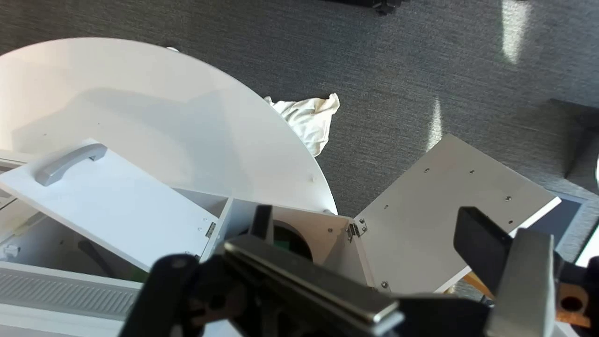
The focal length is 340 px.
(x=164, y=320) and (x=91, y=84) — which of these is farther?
(x=91, y=84)

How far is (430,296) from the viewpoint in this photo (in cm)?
10.5

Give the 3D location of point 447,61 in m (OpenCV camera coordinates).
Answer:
(0.640, -0.480, 1.503)

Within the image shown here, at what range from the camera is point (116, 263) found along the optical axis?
0.615 metres

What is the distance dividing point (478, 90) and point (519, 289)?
1.691 metres

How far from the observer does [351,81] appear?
151.1cm

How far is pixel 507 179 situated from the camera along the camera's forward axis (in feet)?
1.529

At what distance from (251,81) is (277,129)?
2.752ft

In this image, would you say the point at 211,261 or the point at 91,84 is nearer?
the point at 211,261

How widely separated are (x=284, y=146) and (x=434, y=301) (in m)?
0.660

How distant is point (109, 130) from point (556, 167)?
1933 millimetres

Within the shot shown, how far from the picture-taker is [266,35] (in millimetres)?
1438

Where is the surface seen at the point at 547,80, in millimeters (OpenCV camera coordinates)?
(1108, -407, 1546)

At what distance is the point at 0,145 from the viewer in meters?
0.734

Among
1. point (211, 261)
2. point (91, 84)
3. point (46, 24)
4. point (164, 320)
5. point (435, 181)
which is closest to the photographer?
point (164, 320)

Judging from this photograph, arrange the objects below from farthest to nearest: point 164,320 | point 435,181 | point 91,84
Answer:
point 91,84, point 435,181, point 164,320

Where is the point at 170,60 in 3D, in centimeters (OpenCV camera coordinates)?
(-26.2, -22.1, 68.7)

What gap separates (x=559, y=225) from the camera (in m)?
1.814

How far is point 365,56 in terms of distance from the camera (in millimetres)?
1477

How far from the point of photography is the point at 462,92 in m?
1.556

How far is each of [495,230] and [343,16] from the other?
4.765ft

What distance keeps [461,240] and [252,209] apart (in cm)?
55.9
